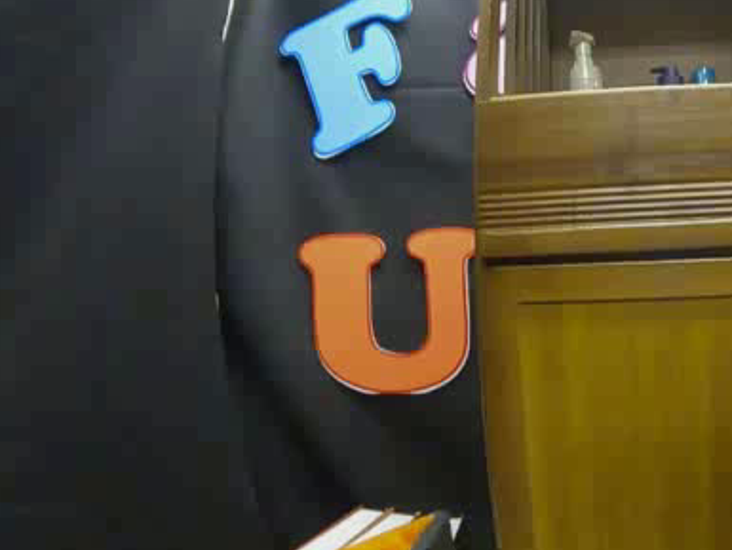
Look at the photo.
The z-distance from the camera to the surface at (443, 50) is 1.01 m.
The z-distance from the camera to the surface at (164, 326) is 0.97 m.
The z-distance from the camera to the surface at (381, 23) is 1.05 m.
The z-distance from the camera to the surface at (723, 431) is 0.40 m.
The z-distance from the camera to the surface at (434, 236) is 0.98 m.
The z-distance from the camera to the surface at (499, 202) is 0.48 m.
